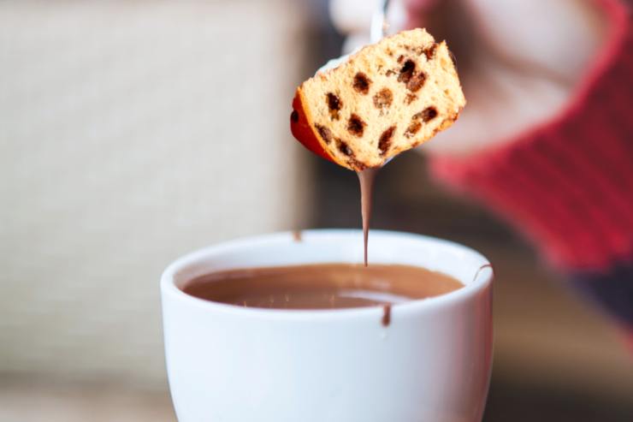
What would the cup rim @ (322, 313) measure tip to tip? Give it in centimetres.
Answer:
Roughly 8.5cm.
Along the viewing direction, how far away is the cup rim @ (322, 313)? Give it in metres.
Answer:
Roughly 0.264m.
